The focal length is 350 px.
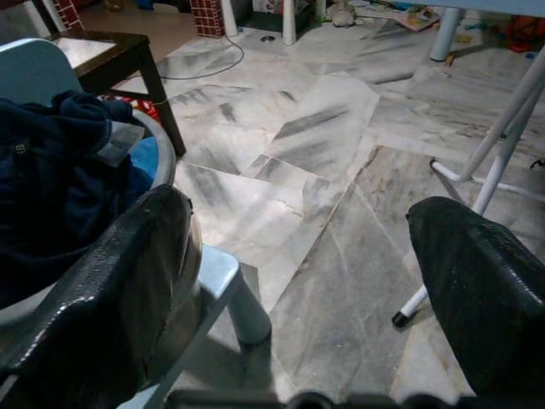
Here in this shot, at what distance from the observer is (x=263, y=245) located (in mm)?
952

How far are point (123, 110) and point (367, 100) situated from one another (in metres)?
1.183

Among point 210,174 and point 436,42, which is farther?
point 436,42

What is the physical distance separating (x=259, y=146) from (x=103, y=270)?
1198mm

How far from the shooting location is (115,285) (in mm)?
60

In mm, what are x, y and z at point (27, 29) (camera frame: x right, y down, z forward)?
(-786, -552, 1110)

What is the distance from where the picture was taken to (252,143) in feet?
4.122

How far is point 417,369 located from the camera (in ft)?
2.369

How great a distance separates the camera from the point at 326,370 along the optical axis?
0.736 meters

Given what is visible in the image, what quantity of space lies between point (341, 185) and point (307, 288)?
1.209 ft

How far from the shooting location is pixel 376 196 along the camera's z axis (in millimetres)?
1043

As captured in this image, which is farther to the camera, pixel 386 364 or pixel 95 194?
pixel 386 364

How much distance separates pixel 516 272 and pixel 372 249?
895mm

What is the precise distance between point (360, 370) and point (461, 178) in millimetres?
531

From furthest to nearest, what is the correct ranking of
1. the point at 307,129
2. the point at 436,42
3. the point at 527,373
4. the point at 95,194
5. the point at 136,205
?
the point at 436,42 → the point at 307,129 → the point at 95,194 → the point at 136,205 → the point at 527,373

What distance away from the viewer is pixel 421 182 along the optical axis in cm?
106.7

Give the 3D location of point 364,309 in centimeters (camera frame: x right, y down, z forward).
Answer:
(21.8, 25.6, 81.6)

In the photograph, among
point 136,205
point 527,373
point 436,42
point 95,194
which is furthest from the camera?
point 436,42

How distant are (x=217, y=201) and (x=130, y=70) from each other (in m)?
0.458

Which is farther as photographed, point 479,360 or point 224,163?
point 224,163

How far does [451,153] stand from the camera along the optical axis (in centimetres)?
114.2

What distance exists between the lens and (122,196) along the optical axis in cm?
32.7

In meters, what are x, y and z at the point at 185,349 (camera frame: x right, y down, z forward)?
(-0.130, 0.220, 0.512)
